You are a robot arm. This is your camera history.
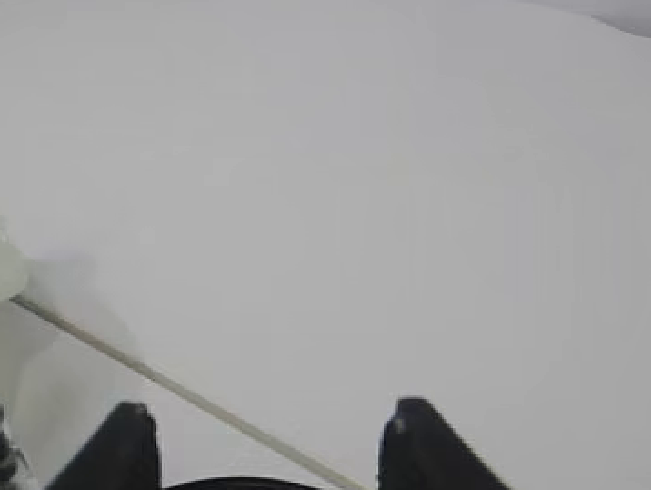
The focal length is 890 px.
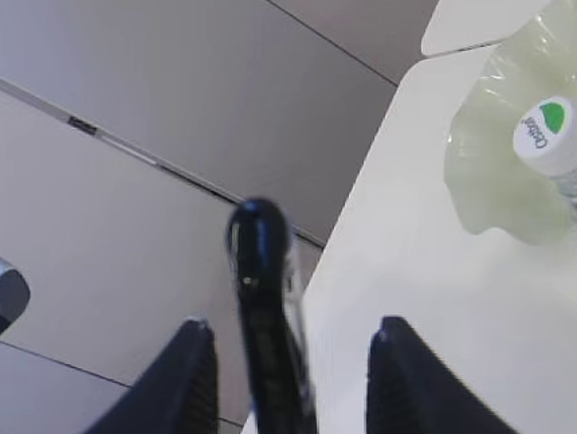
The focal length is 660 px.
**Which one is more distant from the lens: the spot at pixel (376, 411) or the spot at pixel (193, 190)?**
the spot at pixel (193, 190)

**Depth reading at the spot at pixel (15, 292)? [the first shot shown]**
0.323 m

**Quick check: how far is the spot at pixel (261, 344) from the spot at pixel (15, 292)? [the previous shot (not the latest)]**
0.112 m

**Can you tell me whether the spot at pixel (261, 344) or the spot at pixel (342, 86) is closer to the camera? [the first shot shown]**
the spot at pixel (261, 344)

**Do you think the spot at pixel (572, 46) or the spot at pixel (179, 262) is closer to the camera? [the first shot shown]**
the spot at pixel (179, 262)

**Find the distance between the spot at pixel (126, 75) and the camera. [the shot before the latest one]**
0.642 m

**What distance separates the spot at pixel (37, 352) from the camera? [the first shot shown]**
0.375 m

